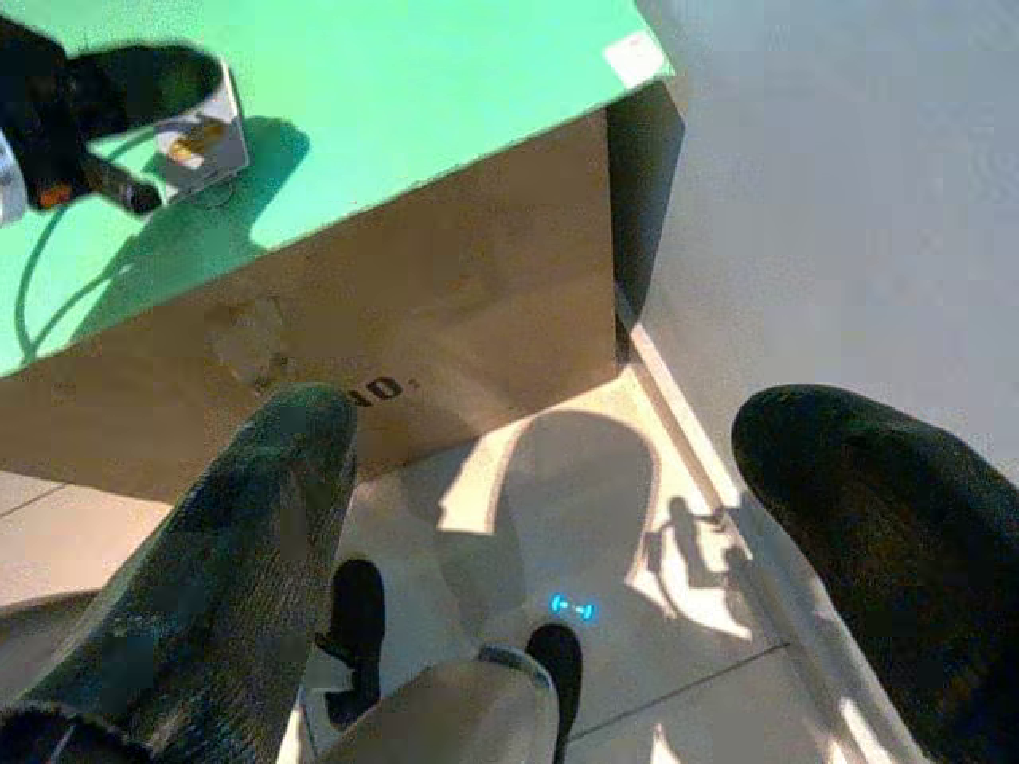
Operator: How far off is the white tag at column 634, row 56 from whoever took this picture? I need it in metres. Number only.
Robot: 0.320
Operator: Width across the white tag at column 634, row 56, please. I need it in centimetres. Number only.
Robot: 2.4
